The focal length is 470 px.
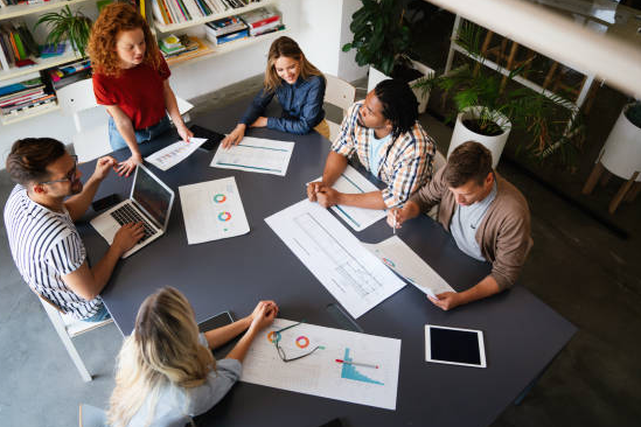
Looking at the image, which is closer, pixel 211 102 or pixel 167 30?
pixel 167 30

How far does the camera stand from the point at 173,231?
2071mm

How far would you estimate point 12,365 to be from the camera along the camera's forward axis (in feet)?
8.42

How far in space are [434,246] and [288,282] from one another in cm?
64

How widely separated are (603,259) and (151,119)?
9.71 feet

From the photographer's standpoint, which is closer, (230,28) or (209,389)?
(209,389)

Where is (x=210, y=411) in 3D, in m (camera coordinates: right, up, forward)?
(-0.36, -0.64, 1.55)

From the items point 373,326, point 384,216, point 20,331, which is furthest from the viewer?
point 20,331

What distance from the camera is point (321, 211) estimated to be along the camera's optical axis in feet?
7.13

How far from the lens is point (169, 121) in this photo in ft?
9.09

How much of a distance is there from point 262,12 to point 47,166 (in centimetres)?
314

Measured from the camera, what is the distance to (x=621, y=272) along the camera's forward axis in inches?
120

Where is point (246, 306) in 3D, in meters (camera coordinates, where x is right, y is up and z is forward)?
(-0.28, -0.35, 1.81)

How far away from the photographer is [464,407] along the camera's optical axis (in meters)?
1.57

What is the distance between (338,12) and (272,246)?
2.91 metres

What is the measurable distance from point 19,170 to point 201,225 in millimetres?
712

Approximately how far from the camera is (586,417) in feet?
8.03

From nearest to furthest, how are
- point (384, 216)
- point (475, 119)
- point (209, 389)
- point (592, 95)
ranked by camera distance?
point (209, 389)
point (384, 216)
point (475, 119)
point (592, 95)

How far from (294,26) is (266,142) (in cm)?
257

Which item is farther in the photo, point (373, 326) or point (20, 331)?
point (20, 331)

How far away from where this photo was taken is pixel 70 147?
3777mm

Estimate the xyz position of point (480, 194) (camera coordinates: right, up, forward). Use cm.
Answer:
(64, 8, 189)

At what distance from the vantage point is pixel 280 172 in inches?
93.3
